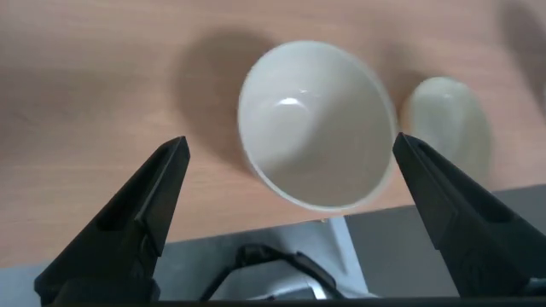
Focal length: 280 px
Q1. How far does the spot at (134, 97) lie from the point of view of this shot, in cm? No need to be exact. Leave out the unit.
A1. 22

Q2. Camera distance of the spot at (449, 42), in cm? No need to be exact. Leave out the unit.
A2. 37

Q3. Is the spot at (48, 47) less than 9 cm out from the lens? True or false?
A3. False

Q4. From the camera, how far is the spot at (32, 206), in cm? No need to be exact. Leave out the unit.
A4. 18

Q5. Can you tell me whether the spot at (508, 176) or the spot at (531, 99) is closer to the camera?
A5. spot at (508, 176)

